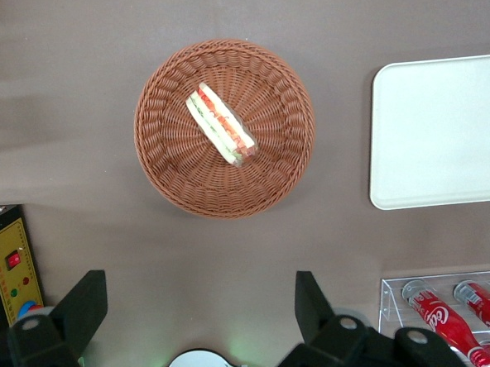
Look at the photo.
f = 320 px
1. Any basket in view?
yep
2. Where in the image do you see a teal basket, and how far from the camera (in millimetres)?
I don't see the teal basket anywhere in the frame.
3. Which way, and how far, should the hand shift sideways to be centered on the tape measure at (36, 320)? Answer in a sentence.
This photo doesn't show any tape measure.
